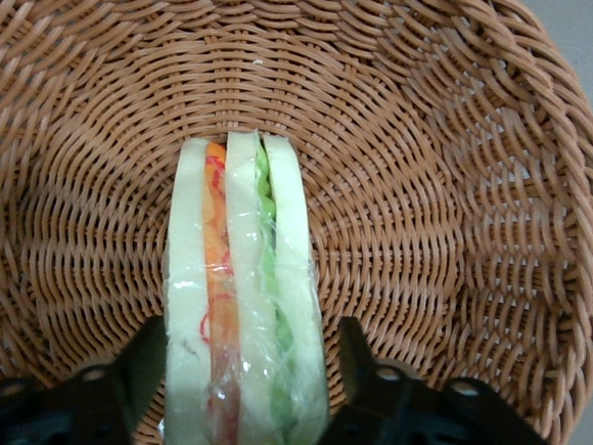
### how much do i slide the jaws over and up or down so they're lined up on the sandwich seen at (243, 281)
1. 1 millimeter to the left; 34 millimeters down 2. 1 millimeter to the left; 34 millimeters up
2.

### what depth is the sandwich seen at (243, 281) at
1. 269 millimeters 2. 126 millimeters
2.

